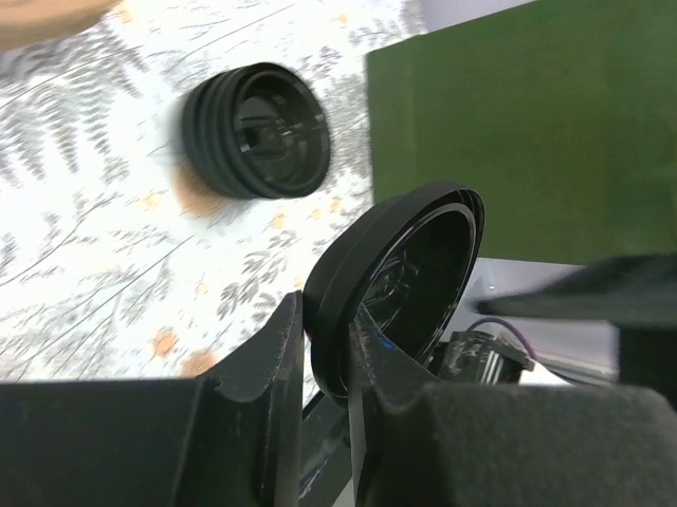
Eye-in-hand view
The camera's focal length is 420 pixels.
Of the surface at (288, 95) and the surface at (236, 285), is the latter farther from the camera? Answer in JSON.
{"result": true}
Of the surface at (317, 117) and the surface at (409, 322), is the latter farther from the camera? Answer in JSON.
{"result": false}
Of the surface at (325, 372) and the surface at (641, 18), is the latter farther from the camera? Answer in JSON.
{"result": true}
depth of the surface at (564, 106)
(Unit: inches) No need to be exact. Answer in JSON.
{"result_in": 12}
